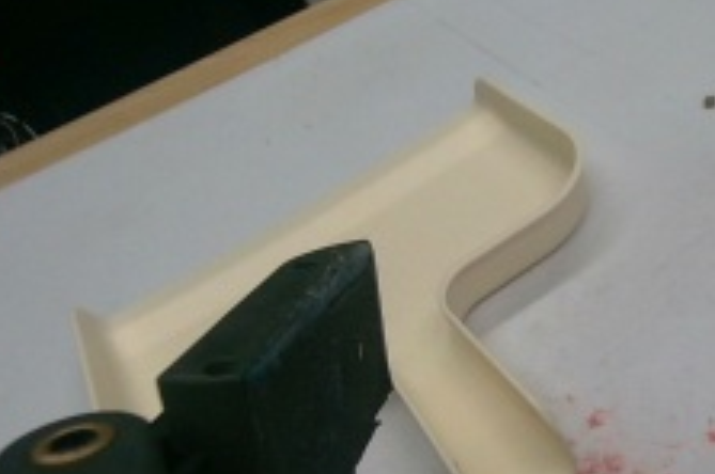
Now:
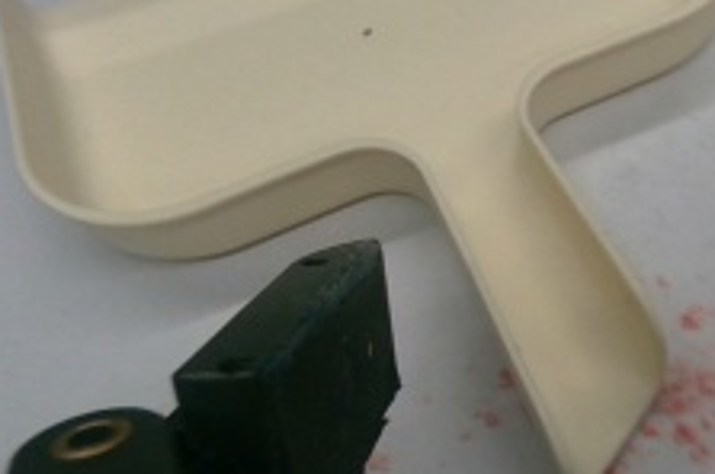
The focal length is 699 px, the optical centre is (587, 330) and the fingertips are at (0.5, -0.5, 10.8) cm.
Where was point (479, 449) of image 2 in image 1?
out of view
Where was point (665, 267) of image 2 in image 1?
[571, 387]
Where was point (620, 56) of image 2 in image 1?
[512, 247]
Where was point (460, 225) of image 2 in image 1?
[410, 392]
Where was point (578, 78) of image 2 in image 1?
[484, 271]
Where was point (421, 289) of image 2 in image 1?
[389, 444]
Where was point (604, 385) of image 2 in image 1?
out of view
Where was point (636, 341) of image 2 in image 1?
[554, 444]
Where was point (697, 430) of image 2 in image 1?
out of view
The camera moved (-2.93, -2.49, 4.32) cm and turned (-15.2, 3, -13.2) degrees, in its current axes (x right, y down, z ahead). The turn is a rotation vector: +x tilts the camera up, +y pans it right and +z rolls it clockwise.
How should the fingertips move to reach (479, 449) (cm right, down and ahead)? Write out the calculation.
Match in image 1: out of view, so can't triangulate
Depth ≈ 13.6 cm
Right of the camera = (x − centre x) × depth / focal length = (479 − 587) × 13.6 / 699 = -2.1 cm
Down from the camera = (y − centre y) × depth / focal length = (449 − 330) × 13.6 / 699 = 2.3 cm
From the fingertips = (right, down, depth) − fingertips = (-2.1, 2.3, 13.6) − (0.5, -0.5, 10.8) = (-2.6, 2.8, 2.8) cm
Is that point where the fingertips would close? no
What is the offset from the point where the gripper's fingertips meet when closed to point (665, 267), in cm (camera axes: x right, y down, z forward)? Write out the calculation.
Match in image 1: (571, 387)
Lens distortion: small
Corrected for the turn = (571, 387) rotated by (15.2, -3, 13.2) degrees = (543, 192)
Parallax in x = 543 − 665 = -122 px
Pixels from centre = 543 − 587 = -44 px
Depth = (focal length × move right − pixels from centre × move ahead) / parallax = (699 × (-2.93) − (-44) × 4.32) / (-122) = (-2048.07 − (-190.08)) / (-122) = -1857.99 / (-122) = 15.2 cm
Right of the camera = (x − centre x) × depth / focal length = (665 − 587) × 15.2 / 699 = 1.7 cm
Down from the camera = (y − centre y) × depth / focal length = (267 − 330) × 15.2 / 699 = -1.4 cm
From the fingertips = (right, down, depth) − fingertips = (1.7, -1.4, 15.2) − (0.5, -0.5, 10.8) = (1.2, -0.9, 4.4) cm
Is that point where the fingertips would close? no
